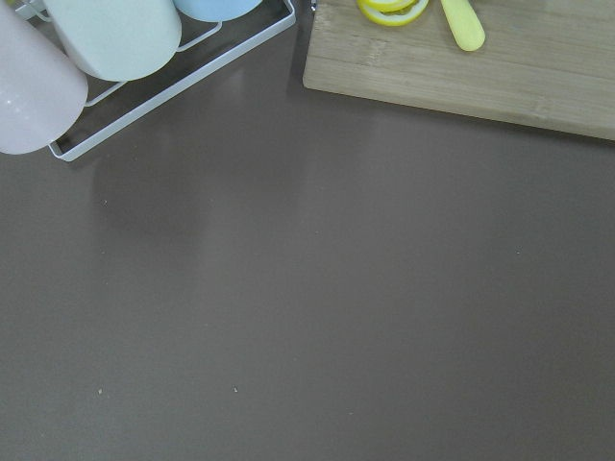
Question: distance from camera to pixel column 206, row 34?
Options: 0.605 meters | 0.367 meters | 0.997 meters
Answer: 0.367 meters

Question: Tell me how far into the scene pixel column 597, row 439 sits, measured from the camera.
Options: 0.339 meters | 0.227 meters
Answer: 0.339 meters

Question: Tell me the distance between pixel column 140, row 399 and pixel column 206, row 34.
Options: 0.301 meters | 0.186 meters
Answer: 0.301 meters

Question: In this picture, how far from the camera is pixel column 420, row 230?
Options: 0.357 meters | 0.554 meters | 0.861 meters | 1.338 meters
Answer: 0.357 meters

Question: Looking at this photo, what's the depth of pixel column 140, row 399?
Options: 0.652 meters | 0.358 meters | 0.196 meters
Answer: 0.358 meters

Question: How far away from the viewer does pixel column 578, row 110 sit?
Options: 0.125 meters | 0.207 meters | 0.075 meters | 0.343 meters
Answer: 0.343 meters

Question: Estimate depth: pixel column 359, row 276.
Options: 0.243 meters | 0.166 meters | 0.522 meters | 0.356 meters
Answer: 0.356 meters

Question: distance from camera to pixel column 446, row 192?
Options: 0.747 meters | 0.358 meters | 0.517 meters
Answer: 0.358 meters

